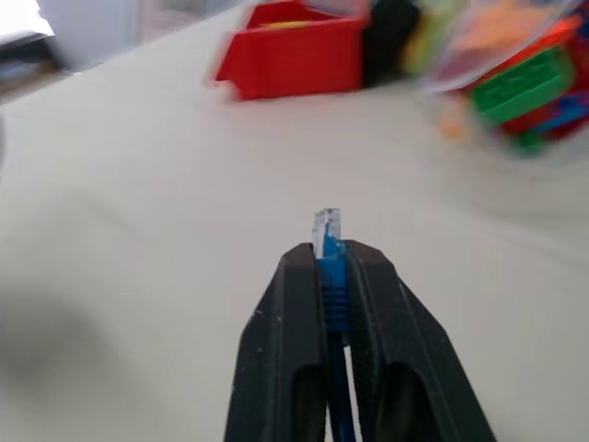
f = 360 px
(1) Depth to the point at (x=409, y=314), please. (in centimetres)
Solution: Approximately 6.6 cm.
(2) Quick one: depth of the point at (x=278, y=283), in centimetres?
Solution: Approximately 7.5 cm.
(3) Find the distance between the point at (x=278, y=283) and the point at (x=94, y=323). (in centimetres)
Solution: Approximately 19.8 cm.
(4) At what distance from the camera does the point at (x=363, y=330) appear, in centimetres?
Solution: Approximately 6.7 cm.
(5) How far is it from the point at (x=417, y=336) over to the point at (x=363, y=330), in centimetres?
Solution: Approximately 0.9 cm.
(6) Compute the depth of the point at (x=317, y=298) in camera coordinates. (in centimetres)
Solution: Approximately 6.9 cm.
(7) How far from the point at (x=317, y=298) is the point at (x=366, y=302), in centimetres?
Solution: Approximately 0.9 cm.
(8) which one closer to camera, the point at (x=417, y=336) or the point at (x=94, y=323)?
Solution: The point at (x=417, y=336).
